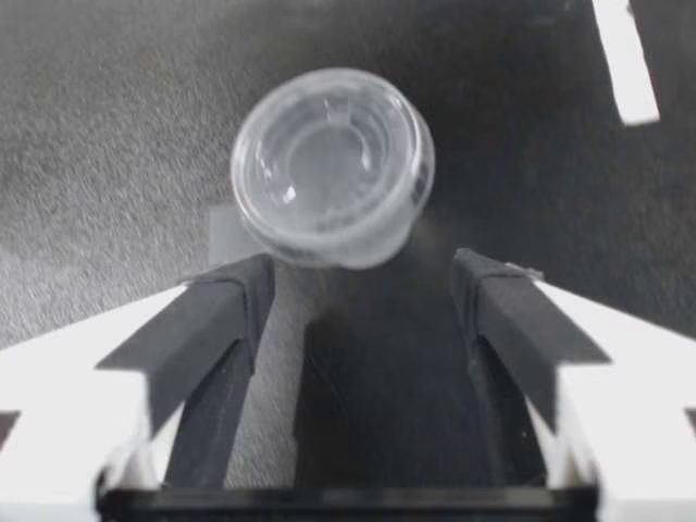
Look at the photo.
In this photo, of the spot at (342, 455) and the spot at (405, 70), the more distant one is the spot at (405, 70).
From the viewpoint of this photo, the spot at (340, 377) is 6.7 in away.
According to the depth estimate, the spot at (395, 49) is 8.0 in from the camera.
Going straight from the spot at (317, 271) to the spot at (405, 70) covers 2.6 in.
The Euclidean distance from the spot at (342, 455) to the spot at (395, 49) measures 4.6 in.
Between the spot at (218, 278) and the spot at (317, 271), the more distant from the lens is the spot at (317, 271).
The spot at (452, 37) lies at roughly 7.8 in from the camera.
